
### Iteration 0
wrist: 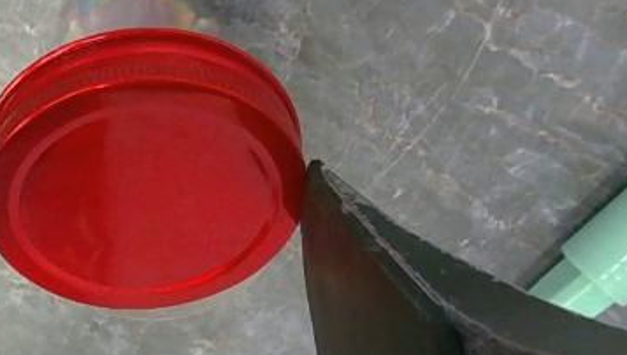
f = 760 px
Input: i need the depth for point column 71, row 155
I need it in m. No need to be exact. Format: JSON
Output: {"estimate_m": 0.13}
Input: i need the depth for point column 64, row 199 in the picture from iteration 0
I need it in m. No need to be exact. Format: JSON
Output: {"estimate_m": 0.14}

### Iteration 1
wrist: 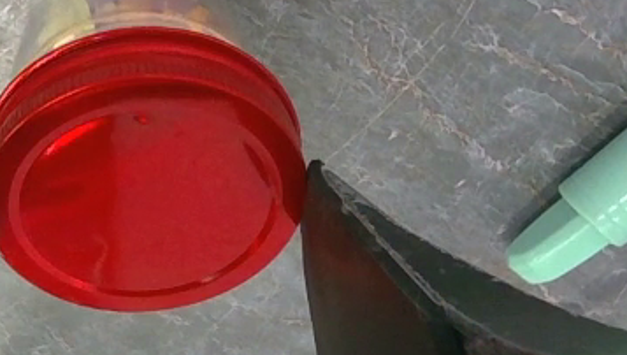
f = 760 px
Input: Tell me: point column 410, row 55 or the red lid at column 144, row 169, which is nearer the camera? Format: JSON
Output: {"estimate": "red lid at column 144, row 169"}
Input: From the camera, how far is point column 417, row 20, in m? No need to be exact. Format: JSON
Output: {"estimate_m": 0.29}
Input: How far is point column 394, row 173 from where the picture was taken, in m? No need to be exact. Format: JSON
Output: {"estimate_m": 0.32}

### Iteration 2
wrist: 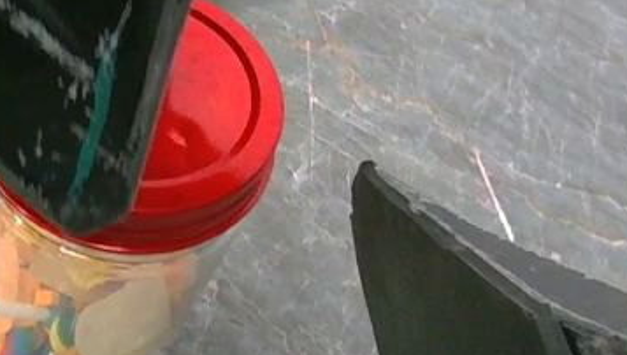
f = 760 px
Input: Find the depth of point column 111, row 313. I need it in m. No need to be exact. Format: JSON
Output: {"estimate_m": 0.17}
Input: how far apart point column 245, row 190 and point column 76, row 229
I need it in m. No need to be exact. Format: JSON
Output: {"estimate_m": 0.04}
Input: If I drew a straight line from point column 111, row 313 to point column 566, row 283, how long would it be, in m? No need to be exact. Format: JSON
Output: {"estimate_m": 0.10}
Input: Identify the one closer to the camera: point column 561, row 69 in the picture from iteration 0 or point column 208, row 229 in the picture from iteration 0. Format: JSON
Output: {"estimate": "point column 208, row 229 in the picture from iteration 0"}
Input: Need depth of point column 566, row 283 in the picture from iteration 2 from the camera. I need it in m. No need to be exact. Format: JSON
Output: {"estimate_m": 0.10}
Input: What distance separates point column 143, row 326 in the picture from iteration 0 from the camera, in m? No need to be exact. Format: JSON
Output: {"estimate_m": 0.33}
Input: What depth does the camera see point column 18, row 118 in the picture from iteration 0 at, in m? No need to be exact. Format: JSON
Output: {"estimate_m": 0.13}
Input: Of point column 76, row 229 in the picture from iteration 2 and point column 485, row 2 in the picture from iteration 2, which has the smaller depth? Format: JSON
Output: {"estimate": "point column 76, row 229 in the picture from iteration 2"}
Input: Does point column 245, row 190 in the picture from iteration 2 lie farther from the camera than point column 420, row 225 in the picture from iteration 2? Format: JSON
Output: {"estimate": true}
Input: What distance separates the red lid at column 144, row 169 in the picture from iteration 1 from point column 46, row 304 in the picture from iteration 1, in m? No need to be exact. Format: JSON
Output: {"estimate_m": 0.20}
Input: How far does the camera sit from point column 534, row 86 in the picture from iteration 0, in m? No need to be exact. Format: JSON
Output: {"estimate_m": 0.32}
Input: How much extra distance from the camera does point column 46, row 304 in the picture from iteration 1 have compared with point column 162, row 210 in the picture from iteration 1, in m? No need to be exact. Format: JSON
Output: {"estimate_m": 0.17}
